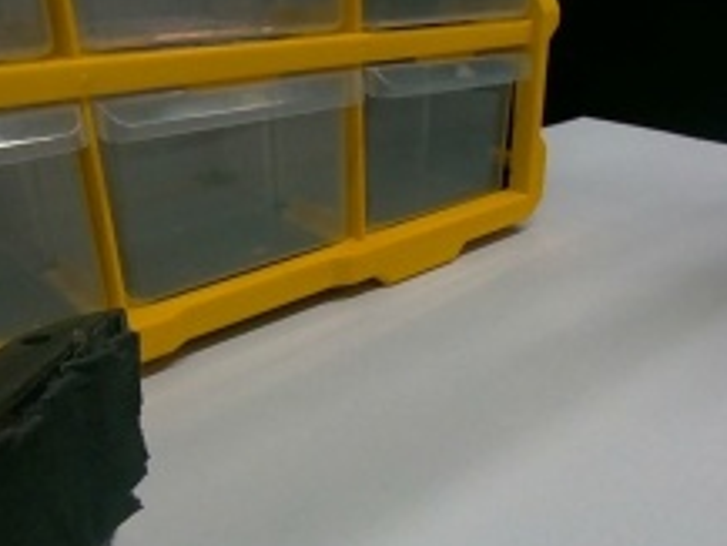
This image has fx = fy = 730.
Measured from the camera, the spot at pixel [299, 172] is 13.0 inches away.
The distance from the camera to the spot at pixel [15, 122] comes out to 9.4 inches.
The spot at pixel [333, 450] is at a depth of 9.8 inches.
The image puts the spot at pixel [510, 333] at a depth of 12.7 inches.
The spot at pixel [340, 530] lies at roughly 8.4 inches from the camera.
